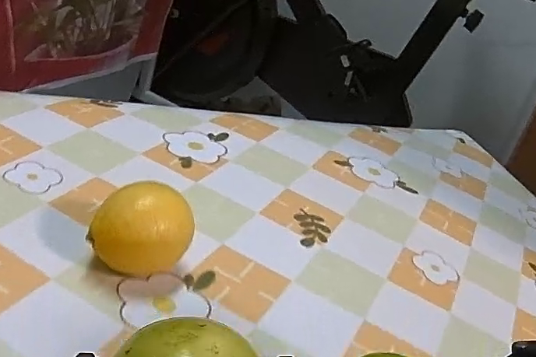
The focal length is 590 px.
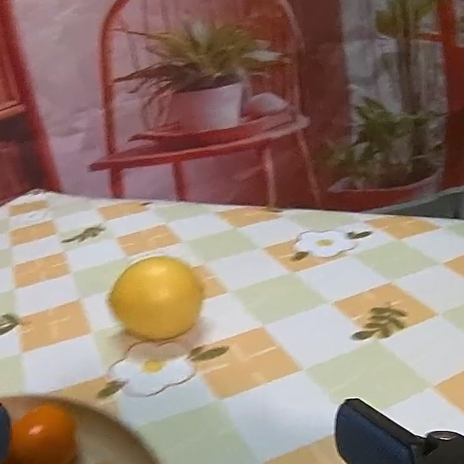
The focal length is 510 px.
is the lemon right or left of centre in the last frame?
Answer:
left
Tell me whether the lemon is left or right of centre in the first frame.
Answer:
left
